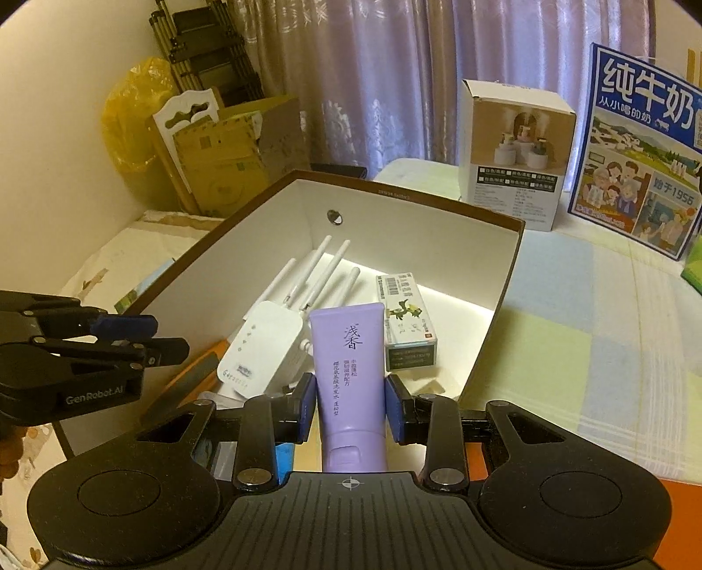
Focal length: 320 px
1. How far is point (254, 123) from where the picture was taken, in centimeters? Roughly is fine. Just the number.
83
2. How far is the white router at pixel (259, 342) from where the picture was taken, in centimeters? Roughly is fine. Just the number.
28
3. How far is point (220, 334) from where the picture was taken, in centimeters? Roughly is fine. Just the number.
33
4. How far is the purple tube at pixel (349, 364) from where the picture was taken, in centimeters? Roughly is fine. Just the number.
15
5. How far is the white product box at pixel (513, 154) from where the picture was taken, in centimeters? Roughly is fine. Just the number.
33
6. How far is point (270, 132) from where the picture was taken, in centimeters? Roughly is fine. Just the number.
89
